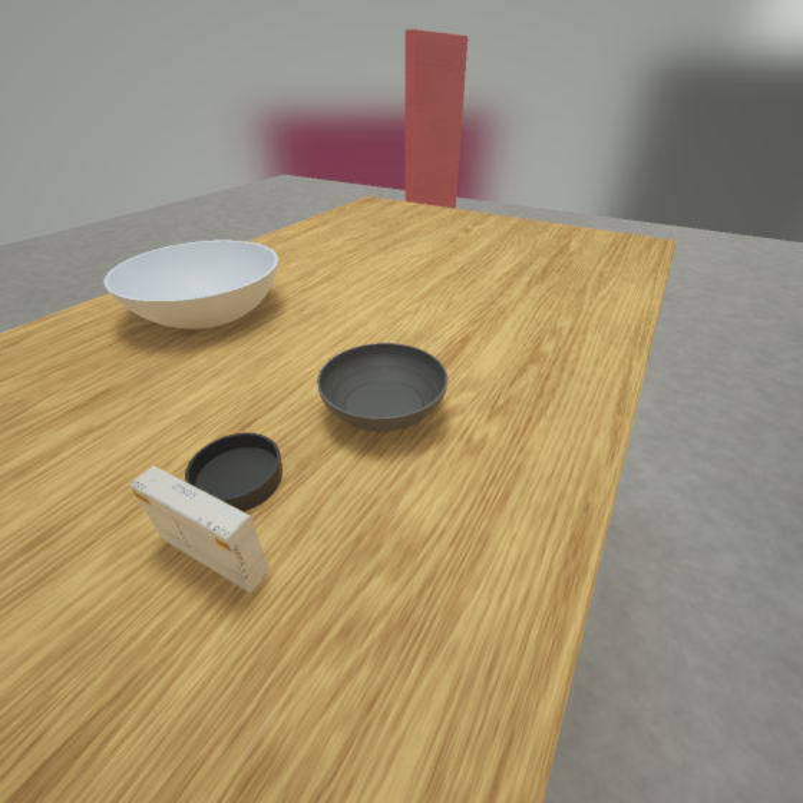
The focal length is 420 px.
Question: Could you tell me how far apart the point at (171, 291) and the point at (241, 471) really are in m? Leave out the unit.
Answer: 0.283

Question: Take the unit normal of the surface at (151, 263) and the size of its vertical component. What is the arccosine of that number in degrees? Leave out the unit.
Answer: 68

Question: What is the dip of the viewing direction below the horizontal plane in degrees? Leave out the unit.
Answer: 39

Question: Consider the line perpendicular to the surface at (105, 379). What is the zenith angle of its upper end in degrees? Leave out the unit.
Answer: 0

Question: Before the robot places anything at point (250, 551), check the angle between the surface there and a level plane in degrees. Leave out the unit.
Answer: 90

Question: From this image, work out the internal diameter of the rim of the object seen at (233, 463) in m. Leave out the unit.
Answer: 0.050

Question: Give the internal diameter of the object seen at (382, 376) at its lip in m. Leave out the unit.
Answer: 0.087

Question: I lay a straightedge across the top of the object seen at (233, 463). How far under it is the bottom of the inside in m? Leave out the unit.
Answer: 0.011

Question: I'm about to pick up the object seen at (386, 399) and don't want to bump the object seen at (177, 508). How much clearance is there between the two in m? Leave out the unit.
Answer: 0.092

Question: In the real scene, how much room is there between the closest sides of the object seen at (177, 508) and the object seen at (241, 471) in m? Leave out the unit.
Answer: 0.010

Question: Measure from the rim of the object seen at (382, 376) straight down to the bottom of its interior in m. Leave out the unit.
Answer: 0.025

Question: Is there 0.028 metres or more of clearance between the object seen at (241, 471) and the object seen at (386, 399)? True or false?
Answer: True

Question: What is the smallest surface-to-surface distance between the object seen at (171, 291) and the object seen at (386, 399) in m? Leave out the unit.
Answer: 0.122

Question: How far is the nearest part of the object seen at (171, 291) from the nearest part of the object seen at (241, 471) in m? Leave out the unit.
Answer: 0.145

